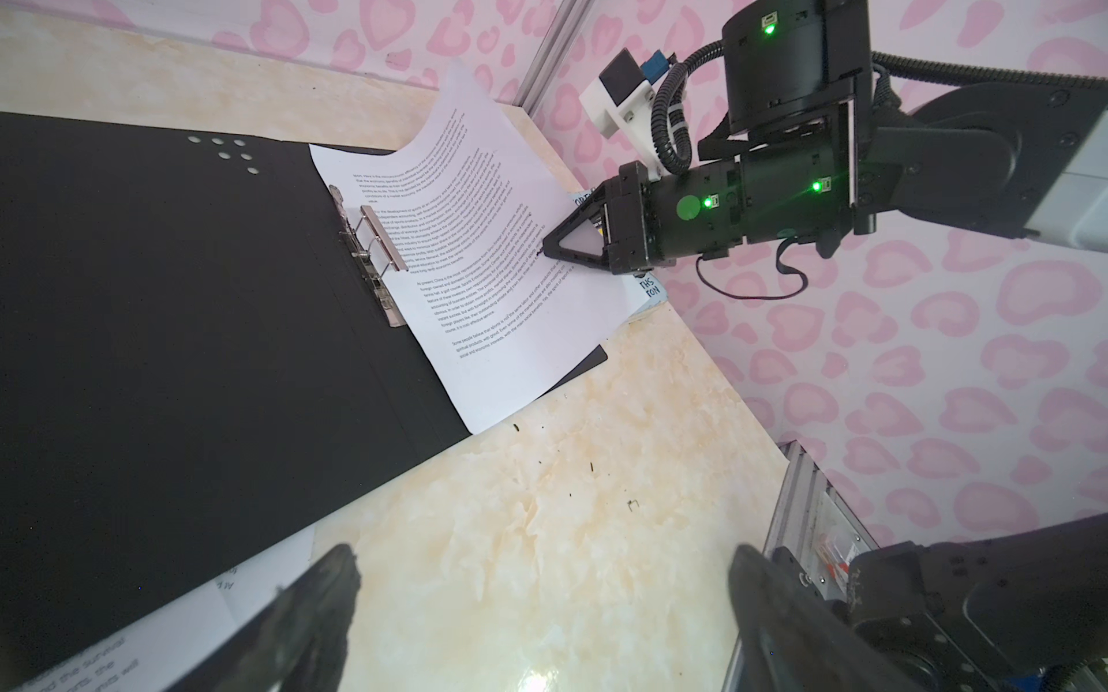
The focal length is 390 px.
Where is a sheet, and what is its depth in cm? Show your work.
Pixel: (509, 313)
Endpoints: (421, 130), (565, 374)
Apparent span = sqrt((565 - 421)^2 + (374 - 130)^2) = 283 px
True span ≈ 28.8 cm
Depth = focal length * true span / apparent span = 390 * 28.8 / 283 = 39.7 cm
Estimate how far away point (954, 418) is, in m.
0.499
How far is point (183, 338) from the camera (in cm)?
23.5
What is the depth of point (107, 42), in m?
0.311
